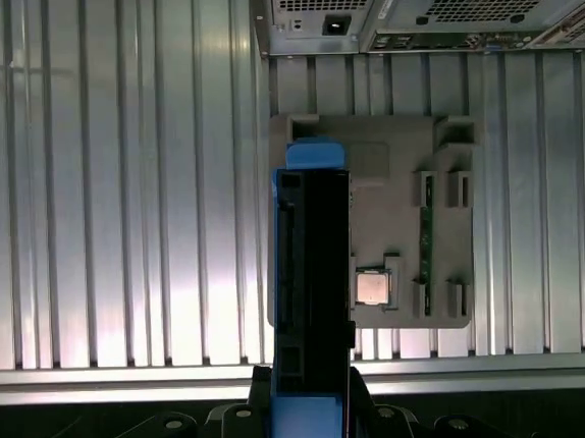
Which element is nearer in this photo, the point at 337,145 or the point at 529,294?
the point at 337,145

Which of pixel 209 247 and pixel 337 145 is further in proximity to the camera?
pixel 209 247

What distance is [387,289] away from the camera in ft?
1.32

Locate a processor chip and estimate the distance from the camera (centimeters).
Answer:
[372,288], 40.4 centimeters

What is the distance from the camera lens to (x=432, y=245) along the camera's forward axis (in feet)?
1.26

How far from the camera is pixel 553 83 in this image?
0.42 m

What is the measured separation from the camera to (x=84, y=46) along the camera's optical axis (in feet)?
1.37

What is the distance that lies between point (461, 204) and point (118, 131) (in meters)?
0.35

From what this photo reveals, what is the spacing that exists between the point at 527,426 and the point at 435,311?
171 millimetres

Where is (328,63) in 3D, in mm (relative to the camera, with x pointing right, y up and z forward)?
(38, 162, 421)

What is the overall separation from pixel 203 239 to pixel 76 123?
18.0 cm

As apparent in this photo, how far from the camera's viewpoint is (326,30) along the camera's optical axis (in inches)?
15.16

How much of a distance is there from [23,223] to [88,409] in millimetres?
211

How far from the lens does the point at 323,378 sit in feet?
0.40

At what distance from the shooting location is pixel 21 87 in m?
0.41

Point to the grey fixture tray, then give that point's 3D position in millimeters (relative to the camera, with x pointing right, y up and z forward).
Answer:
(448, 179), at (160, 40, 414)

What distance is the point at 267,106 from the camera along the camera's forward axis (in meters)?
0.42

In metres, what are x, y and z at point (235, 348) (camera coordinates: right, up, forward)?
(-0.059, -0.136, 0.420)
